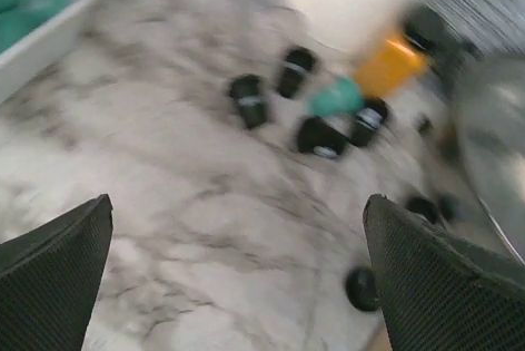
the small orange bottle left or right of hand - Right
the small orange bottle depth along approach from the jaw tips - 0.23 m
